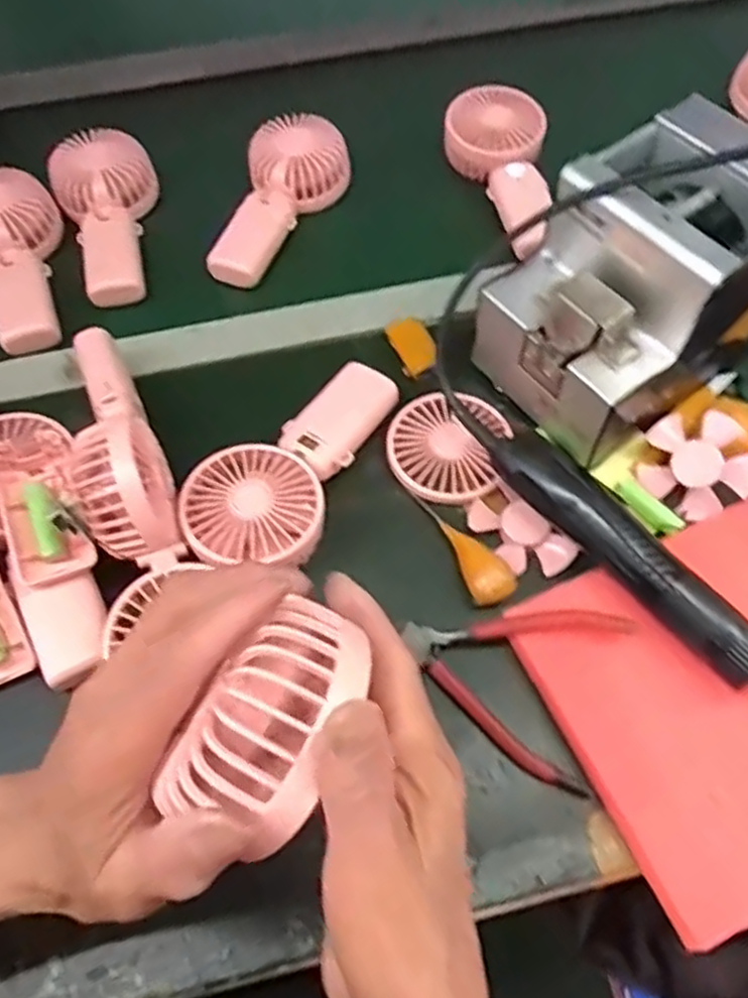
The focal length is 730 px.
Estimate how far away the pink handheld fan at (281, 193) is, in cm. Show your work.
Edge pixels: (315, 114), (249, 289)
Physical size ≈ 16.6 cm
Apparent size = √((315 - 249)² + (289 - 114)²) = 187 px
Depth = focal length · physical size / apparent size = 730 · 16.6 / 187 = 64.8 cm
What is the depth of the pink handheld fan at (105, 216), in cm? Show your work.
Edge pixels: (80, 131), (138, 302)
Physical size ≈ 16.0 cm
Apparent size = √((138 - 80)² + (302 - 131)²) = 181 px
Depth = focal length · physical size / apparent size = 730 · 16.0 / 181 = 64.5 cm
